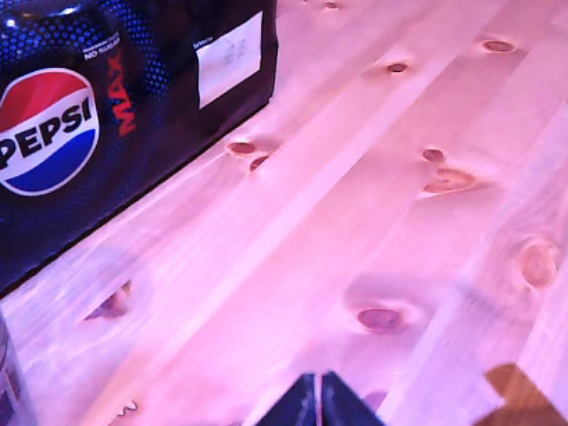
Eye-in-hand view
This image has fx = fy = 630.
**closer to camera: the multipack seen at (x=50, y=96) or point (x=253, y=283)?**
the multipack seen at (x=50, y=96)

**How far is the multipack seen at (x=50, y=96) from point (x=238, y=257)?**
12.3 cm

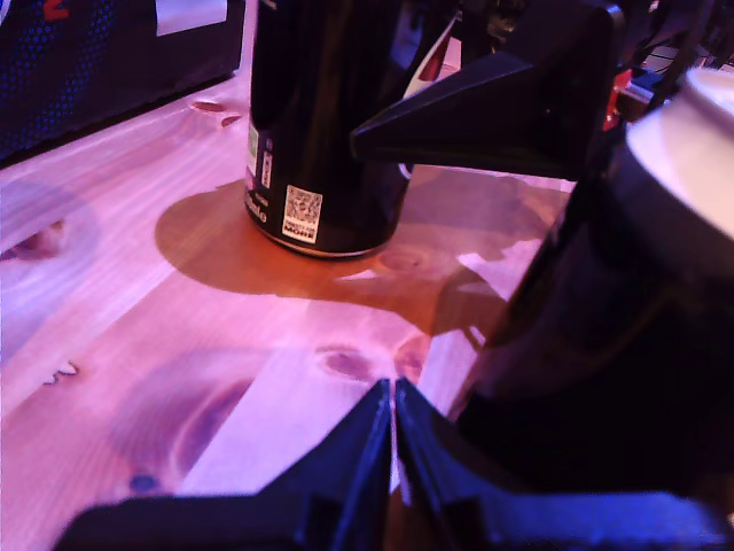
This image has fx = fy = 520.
**closer to camera: point (x=171, y=226) or the held can seen at (x=320, y=125)?**
the held can seen at (x=320, y=125)

**How far is the held can seen at (x=320, y=125) from point (x=171, y=226)?**
7.4 cm

